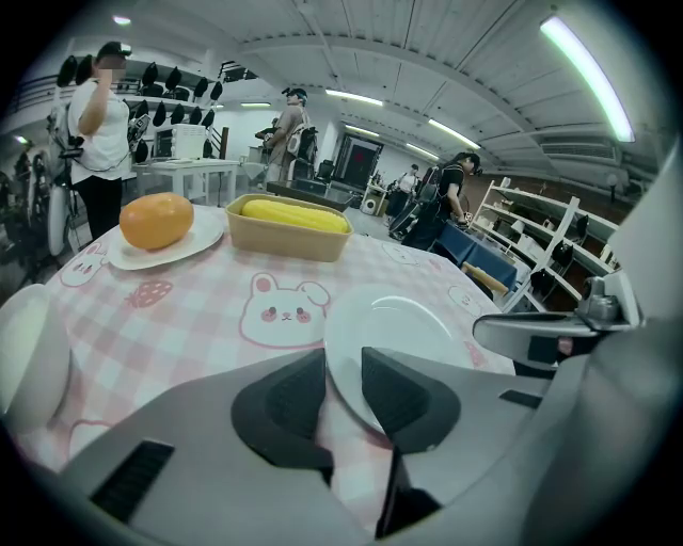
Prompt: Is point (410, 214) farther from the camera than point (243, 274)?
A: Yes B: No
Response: A

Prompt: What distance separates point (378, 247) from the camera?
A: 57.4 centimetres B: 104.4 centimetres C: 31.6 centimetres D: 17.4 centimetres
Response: C

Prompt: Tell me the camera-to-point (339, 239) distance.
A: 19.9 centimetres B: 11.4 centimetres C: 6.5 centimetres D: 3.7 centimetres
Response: A

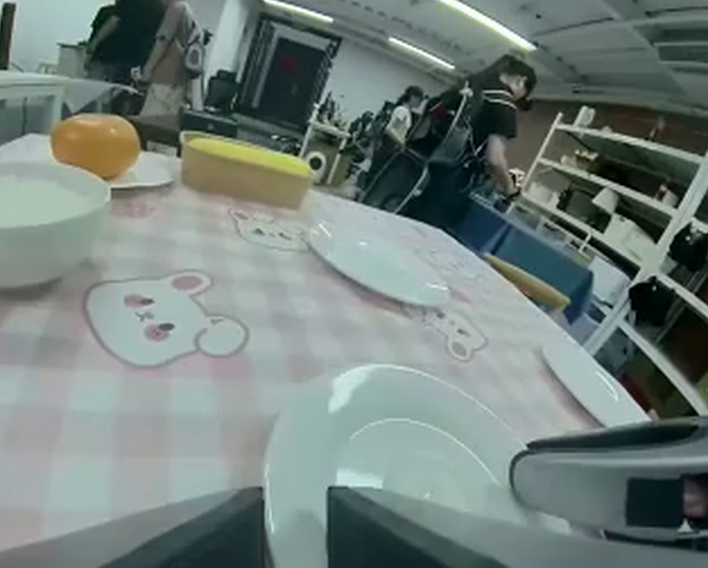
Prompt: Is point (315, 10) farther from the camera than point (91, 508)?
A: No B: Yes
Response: B

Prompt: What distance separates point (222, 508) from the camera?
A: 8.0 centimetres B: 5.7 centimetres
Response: A

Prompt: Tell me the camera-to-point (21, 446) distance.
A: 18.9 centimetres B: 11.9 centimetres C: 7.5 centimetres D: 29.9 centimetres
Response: C

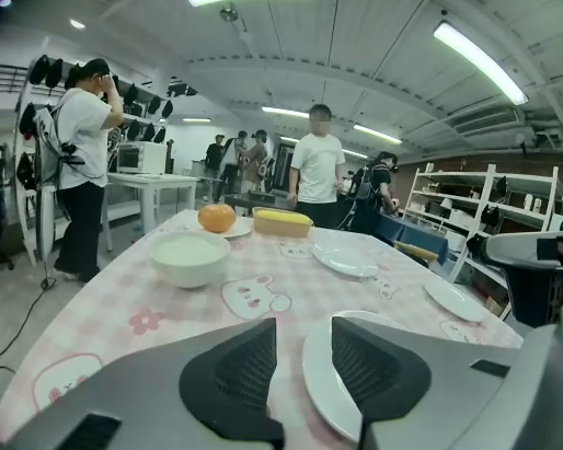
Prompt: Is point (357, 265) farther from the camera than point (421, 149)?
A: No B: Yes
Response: A

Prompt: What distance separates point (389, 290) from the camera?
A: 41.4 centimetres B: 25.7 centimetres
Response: B

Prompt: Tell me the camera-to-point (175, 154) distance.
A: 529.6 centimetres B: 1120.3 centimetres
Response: A

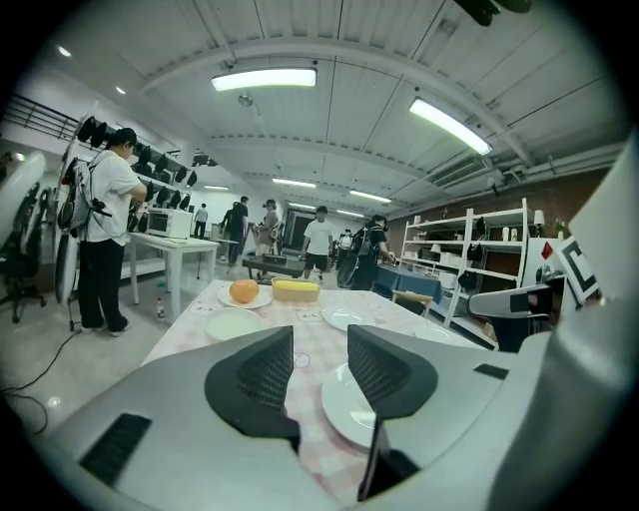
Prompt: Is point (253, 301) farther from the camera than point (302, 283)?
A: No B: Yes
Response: A

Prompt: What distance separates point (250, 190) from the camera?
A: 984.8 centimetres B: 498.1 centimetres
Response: B

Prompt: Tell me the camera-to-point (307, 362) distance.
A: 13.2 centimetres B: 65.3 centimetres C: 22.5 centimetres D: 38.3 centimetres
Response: C

